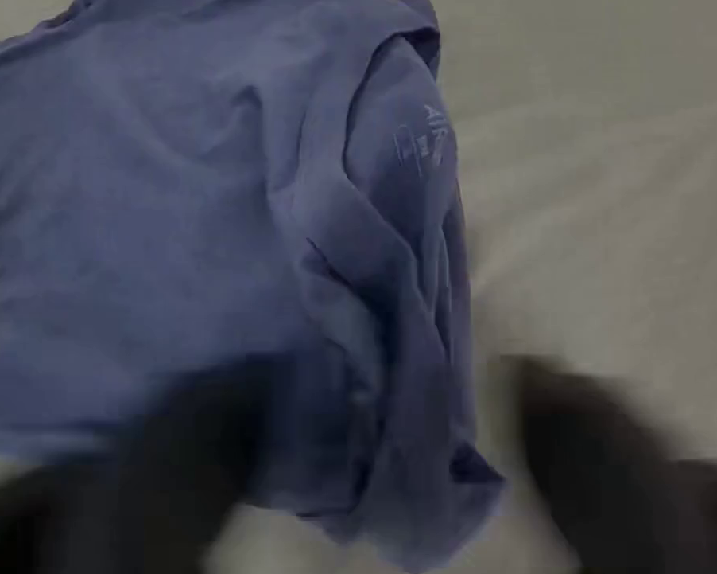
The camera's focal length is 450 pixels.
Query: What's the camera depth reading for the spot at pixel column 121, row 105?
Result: 25.9 centimeters.
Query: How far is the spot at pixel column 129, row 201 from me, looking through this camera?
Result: 23.9 centimeters.
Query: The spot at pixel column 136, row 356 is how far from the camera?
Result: 21.1 centimeters.
